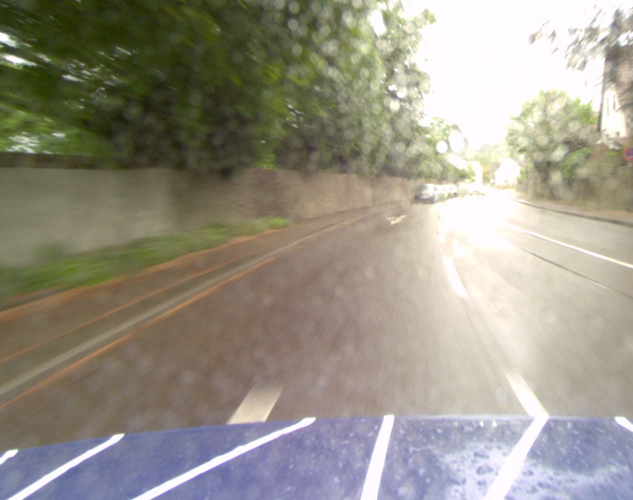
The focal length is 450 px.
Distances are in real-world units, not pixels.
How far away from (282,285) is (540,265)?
4897 millimetres

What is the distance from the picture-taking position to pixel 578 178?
2335 centimetres

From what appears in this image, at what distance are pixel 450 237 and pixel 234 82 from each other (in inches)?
305

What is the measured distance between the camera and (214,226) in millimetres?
15054

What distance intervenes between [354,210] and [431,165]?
1230 inches

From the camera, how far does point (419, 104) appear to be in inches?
1433

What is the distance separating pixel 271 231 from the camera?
16.2m

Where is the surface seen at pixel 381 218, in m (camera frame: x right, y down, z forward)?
(3.22, -1.51, 21.44)

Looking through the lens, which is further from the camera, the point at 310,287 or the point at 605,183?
the point at 605,183

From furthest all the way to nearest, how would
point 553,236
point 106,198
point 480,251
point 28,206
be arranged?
point 553,236, point 106,198, point 480,251, point 28,206

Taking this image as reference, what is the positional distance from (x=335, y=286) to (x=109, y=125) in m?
9.71

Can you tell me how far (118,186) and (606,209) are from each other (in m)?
19.3

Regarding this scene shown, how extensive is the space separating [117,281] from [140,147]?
215 inches

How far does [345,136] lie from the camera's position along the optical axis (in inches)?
1072

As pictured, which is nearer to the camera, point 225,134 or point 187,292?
point 187,292

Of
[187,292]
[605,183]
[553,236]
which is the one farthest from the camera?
[605,183]

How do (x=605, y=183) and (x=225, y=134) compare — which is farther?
(x=605, y=183)

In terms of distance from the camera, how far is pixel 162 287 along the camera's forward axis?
821cm

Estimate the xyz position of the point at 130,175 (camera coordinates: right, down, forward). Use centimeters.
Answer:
(-438, -188, 1172)

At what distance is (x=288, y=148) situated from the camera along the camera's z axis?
20713 millimetres

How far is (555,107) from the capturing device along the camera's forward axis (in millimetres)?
31005

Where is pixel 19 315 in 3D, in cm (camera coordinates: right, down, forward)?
(-379, 79, 682)

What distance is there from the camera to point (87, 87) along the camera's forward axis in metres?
13.6
